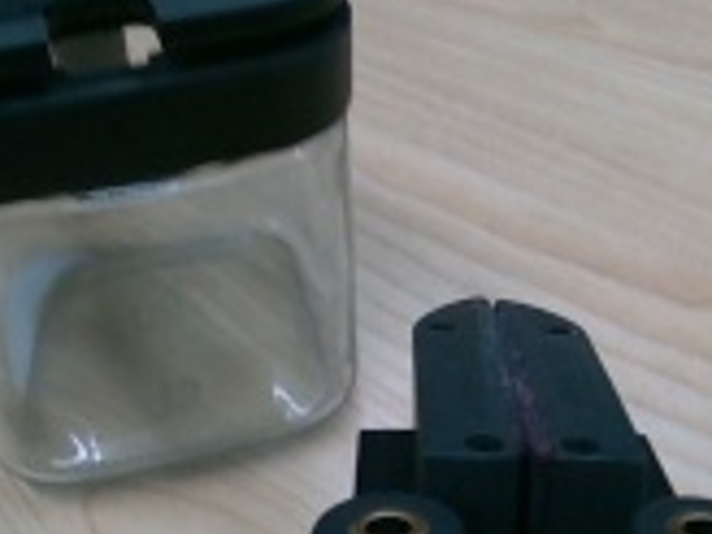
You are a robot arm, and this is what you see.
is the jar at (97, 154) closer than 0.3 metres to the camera Yes.
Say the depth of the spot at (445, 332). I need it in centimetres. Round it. Approximately 10 centimetres.
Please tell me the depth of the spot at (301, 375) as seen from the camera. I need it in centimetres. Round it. Approximately 17 centimetres.
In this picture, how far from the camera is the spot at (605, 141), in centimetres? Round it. Approximately 26 centimetres.
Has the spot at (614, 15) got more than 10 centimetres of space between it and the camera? Yes.
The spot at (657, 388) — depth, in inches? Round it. Approximately 8 inches.
